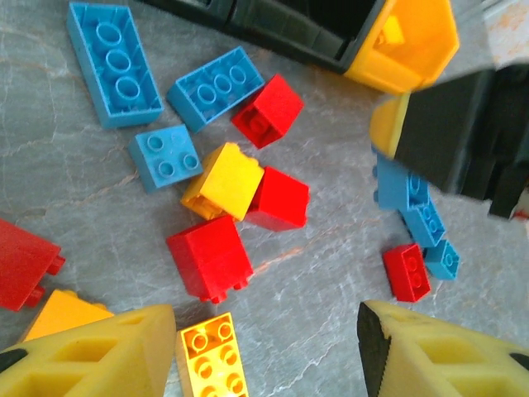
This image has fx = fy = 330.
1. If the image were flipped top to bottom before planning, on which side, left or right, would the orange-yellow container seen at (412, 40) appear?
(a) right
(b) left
(a)
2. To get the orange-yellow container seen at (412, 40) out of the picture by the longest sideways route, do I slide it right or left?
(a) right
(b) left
(b)
